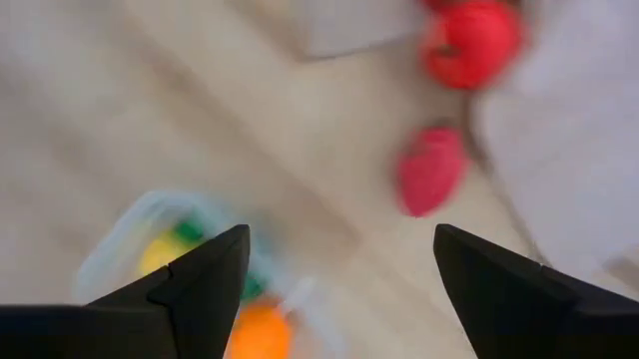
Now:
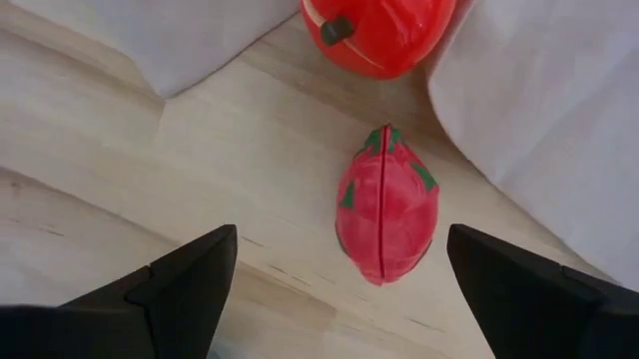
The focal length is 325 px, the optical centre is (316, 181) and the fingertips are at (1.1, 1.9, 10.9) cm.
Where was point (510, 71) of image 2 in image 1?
[528, 116]
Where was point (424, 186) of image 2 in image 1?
[453, 163]
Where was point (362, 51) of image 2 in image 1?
[457, 66]
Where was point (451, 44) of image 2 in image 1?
[499, 90]
